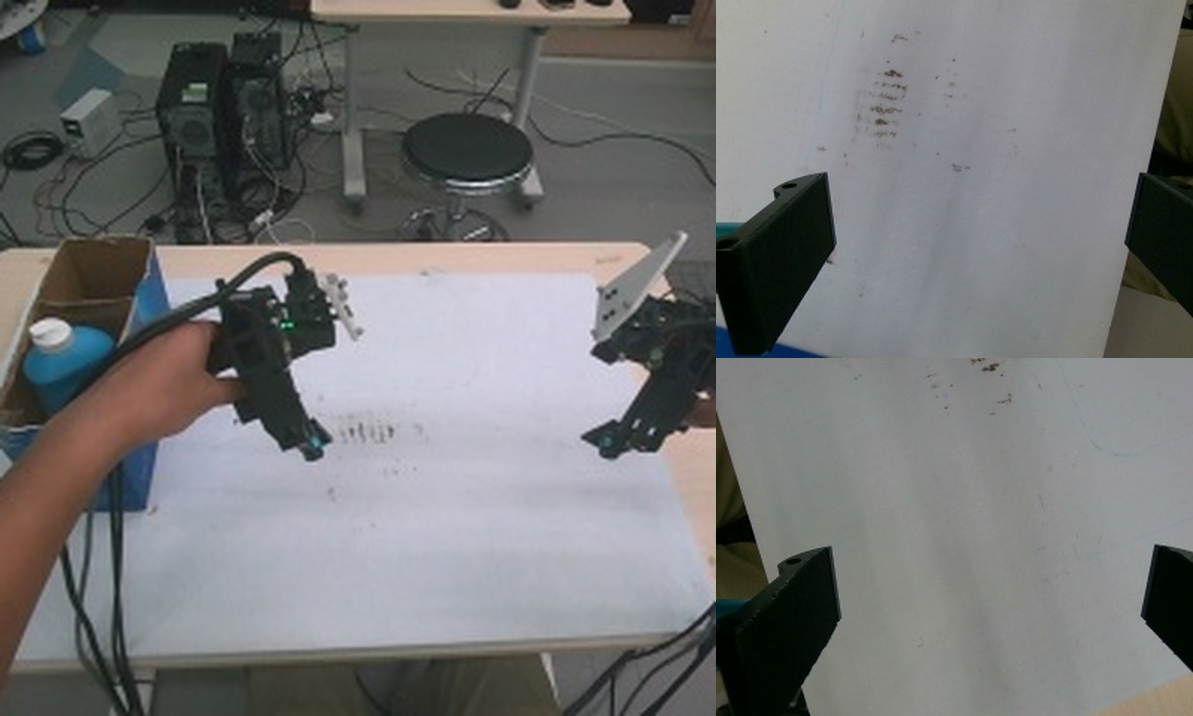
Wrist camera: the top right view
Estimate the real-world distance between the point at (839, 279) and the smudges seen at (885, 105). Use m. 0.16 meters
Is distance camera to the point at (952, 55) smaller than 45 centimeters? yes
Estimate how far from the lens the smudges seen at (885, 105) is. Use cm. 29 centimeters
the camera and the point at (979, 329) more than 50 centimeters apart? no
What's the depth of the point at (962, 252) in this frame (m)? 0.29 meters
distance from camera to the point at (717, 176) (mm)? 300 millimeters
